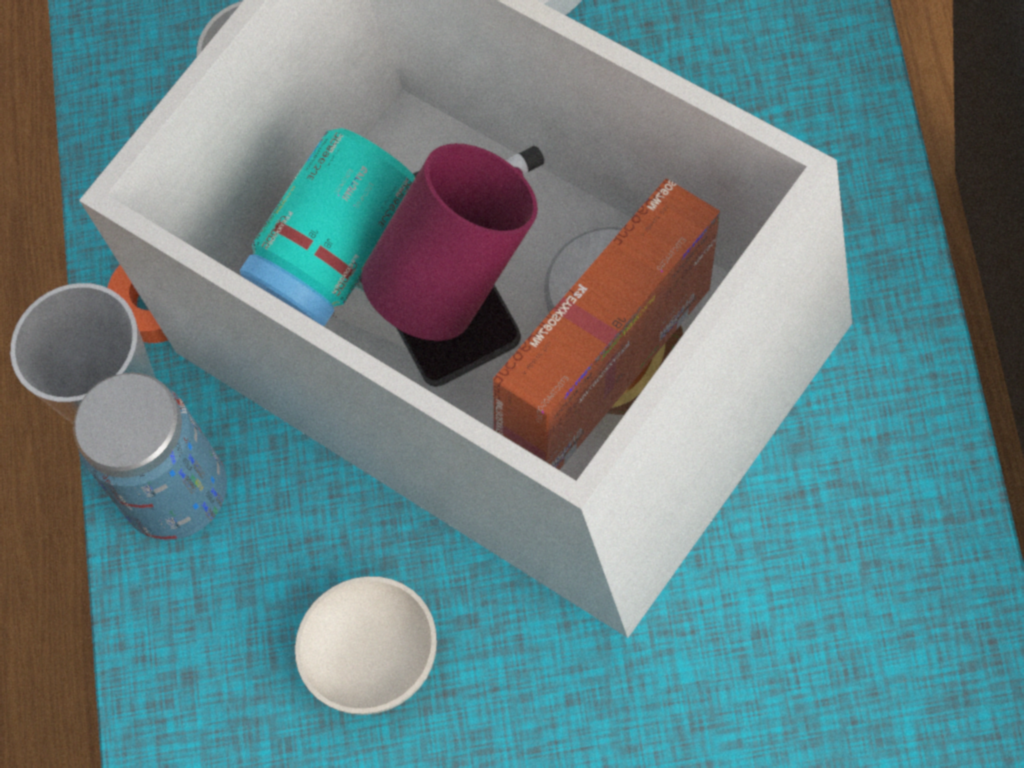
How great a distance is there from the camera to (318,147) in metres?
1.68

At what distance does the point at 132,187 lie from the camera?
1641 millimetres

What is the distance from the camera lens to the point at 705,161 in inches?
64.63

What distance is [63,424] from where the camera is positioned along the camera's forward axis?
2671mm

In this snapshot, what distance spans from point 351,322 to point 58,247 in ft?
3.38

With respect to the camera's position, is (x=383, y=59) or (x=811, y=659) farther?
(x=383, y=59)

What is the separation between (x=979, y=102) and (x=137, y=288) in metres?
0.88

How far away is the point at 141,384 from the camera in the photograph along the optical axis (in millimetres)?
1676

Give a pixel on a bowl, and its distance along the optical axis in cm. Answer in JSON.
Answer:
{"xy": [366, 645], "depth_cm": 170.3}

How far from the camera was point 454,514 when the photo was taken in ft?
5.57

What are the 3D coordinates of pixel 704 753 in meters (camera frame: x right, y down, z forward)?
(0.119, 0.229, 1.643)

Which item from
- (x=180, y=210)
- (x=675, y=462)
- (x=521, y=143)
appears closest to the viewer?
(x=675, y=462)

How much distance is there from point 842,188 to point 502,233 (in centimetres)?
31.3

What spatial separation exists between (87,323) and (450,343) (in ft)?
0.84

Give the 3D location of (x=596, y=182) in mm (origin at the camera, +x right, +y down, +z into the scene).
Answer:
(57, -136, 1789)

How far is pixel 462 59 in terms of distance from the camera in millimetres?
1755

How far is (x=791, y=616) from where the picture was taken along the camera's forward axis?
5.481 feet

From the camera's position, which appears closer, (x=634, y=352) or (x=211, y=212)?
(x=634, y=352)
